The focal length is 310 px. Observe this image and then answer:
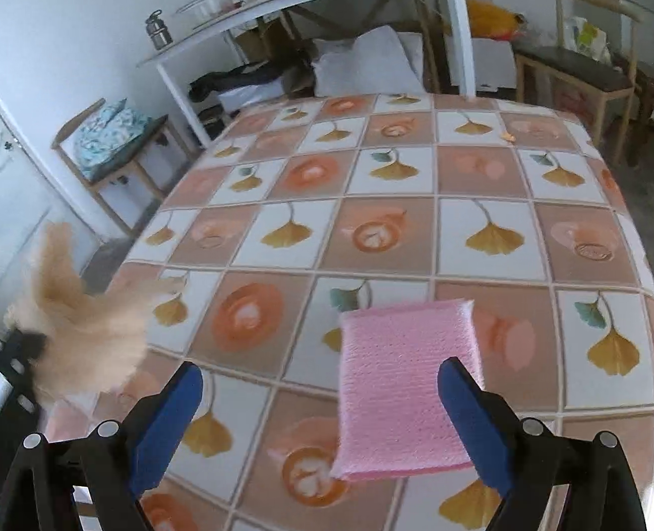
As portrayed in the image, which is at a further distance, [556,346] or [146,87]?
[146,87]

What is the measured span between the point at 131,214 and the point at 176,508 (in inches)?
64.14

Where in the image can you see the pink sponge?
(402, 392)

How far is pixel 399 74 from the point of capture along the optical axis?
1.275 m

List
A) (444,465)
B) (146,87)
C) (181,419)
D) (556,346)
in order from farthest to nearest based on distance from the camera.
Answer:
(146,87)
(556,346)
(444,465)
(181,419)

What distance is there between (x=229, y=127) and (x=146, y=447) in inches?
25.13

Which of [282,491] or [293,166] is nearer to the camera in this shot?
[282,491]

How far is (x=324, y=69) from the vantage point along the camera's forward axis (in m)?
1.270

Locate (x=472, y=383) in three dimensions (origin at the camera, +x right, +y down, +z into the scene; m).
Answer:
(0.048, 0.038, 0.088)

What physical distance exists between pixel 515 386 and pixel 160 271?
0.364 meters

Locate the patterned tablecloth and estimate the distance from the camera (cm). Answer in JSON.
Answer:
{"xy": [472, 200], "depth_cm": 26.9}

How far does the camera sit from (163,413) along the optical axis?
0.075 metres

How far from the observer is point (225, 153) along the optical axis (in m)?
0.491

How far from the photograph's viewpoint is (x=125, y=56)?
4.018ft

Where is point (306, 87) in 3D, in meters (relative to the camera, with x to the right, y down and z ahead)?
(-0.088, -0.810, 1.251)

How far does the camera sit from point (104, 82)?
3.813 feet

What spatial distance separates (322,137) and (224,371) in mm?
345

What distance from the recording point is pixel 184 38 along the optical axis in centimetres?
84.4

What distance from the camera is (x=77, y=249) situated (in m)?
1.395
